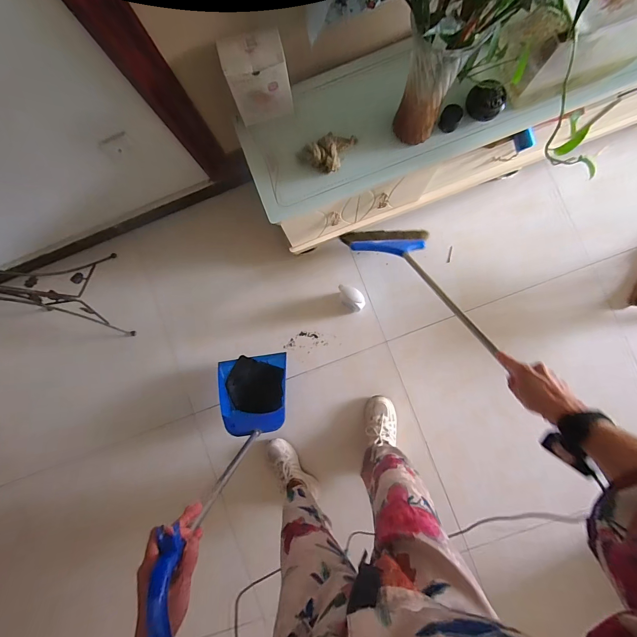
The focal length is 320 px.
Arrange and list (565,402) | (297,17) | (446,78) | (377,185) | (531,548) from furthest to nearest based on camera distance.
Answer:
(531,548), (377,185), (297,17), (446,78), (565,402)

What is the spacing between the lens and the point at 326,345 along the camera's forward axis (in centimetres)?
121.6

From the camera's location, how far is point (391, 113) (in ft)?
2.780

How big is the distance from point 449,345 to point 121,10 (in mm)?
1244

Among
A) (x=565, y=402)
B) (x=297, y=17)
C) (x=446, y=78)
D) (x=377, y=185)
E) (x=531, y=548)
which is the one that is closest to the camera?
(x=565, y=402)

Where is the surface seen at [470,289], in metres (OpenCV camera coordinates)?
(0.584, -0.111, 1.245)

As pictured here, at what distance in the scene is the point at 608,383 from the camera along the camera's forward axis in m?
1.186

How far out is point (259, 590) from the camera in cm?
113.8

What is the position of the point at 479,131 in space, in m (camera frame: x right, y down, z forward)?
(0.440, -0.510, 0.883)

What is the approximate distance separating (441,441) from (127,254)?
4.620 feet

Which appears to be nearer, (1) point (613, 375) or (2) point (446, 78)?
(2) point (446, 78)

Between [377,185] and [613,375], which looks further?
[613,375]

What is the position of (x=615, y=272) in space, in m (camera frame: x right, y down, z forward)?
(1.085, -0.167, 1.183)

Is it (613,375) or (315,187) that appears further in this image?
(613,375)

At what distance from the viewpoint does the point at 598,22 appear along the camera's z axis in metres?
0.639

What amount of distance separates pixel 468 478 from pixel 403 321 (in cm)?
62.4

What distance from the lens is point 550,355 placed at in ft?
4.129

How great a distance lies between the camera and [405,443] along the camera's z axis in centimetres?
119.0

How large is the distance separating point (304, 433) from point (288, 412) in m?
0.100

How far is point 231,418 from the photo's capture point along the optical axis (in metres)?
1.048

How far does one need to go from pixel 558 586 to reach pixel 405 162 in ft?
4.528

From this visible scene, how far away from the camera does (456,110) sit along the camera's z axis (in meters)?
0.795

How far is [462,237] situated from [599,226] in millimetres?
506
